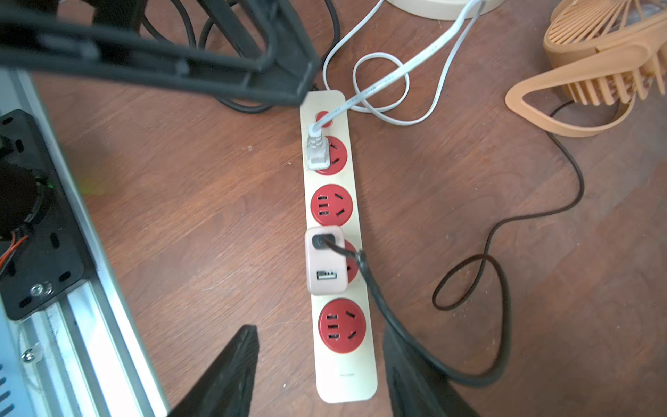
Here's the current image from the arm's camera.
Q: need distance the pink adapter at <325, 266> to the cream power strip at <347, 382>
Answer in centimetres.
A: 9.1 centimeters.
Q: Which is nearer to the camera, would you say: the surface at <195, 228> or the pink adapter at <325, 266>?
A: The pink adapter at <325, 266>.
Q: Could you work out the distance between the surface at <195, 228> and the surface at <456, 183>? Answer in centimetres.
A: 26.7 centimeters.
